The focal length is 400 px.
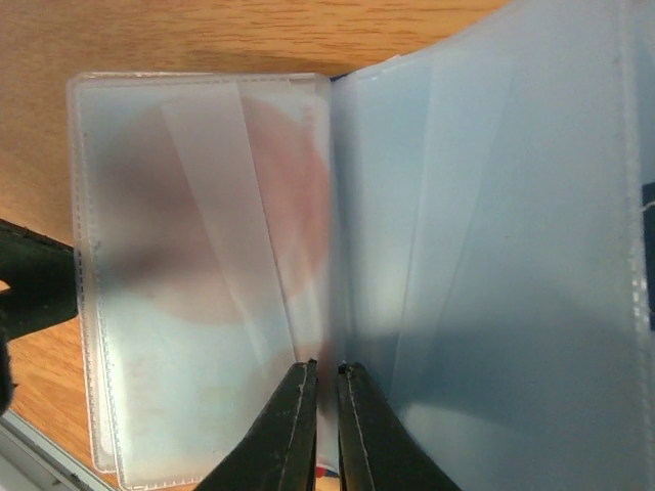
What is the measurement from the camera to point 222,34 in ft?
0.395

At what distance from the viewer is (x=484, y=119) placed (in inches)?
3.30

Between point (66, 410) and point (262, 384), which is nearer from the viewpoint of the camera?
point (262, 384)

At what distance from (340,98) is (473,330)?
0.062 metres

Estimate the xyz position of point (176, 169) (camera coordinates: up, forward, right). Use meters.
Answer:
(0.017, 0.090, -0.033)

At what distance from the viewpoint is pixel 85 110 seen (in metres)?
0.087

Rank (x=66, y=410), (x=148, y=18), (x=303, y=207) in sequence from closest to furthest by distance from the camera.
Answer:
(x=303, y=207)
(x=148, y=18)
(x=66, y=410)

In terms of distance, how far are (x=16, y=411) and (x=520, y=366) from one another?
0.205 metres

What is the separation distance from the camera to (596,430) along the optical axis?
2.92 inches

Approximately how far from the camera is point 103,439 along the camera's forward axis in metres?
0.093

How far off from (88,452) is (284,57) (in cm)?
16.0

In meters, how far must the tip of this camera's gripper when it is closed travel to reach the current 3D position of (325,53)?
0.084

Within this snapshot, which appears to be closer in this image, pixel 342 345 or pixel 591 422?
pixel 591 422

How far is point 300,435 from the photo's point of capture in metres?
0.066

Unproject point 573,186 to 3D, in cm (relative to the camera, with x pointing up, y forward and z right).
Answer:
(1.1, 7.6, 4.7)

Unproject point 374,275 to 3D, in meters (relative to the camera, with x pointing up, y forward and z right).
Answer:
(-0.008, 0.095, 0.012)

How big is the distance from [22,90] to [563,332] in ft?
0.700

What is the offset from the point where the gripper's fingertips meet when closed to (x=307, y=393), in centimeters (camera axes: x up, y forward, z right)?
(0.4, -1.6, -0.4)

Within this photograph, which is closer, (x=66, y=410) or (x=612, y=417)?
(x=612, y=417)

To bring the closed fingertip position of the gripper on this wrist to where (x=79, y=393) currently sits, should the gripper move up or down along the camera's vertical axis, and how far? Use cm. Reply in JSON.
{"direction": "down", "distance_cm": 2.5}

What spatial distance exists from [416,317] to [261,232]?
0.040 meters

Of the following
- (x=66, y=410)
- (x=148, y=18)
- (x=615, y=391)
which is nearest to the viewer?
(x=615, y=391)

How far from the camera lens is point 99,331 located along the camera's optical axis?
0.090 meters

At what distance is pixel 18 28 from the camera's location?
0.169m

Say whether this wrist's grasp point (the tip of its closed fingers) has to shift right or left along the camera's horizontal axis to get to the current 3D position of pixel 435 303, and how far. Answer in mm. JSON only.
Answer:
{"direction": "right", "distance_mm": 24}

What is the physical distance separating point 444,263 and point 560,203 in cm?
2.5

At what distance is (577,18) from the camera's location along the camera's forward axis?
0.254ft
